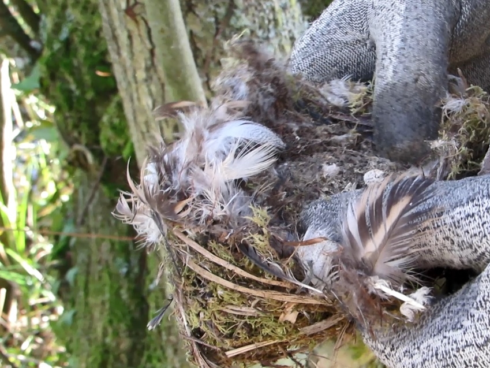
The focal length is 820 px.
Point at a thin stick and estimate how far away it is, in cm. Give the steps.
Location: (252, 292)
Endpoints: (187, 265), (330, 304)
Size in pixels = sqrt((330 - 187)^2 + (304 - 265)^2) = 148 px
True size ≈ 4.6 cm
Depth = focal length * true size / size in pixels = 820 * 4.6 / 148 = 25.5 cm
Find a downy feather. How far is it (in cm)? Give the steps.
Location: (385, 229)
Endpoints: (366, 275), (411, 176)
Size in pixels = sqrt((411 - 366)^2 + (275 - 176)^2) = 109 px
True size ≈ 3.2 cm
Depth = focal length * true size / size in pixels = 820 * 3.2 / 109 = 24.1 cm
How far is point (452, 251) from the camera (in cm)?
23.9
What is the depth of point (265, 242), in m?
0.25
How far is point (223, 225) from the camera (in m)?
0.26
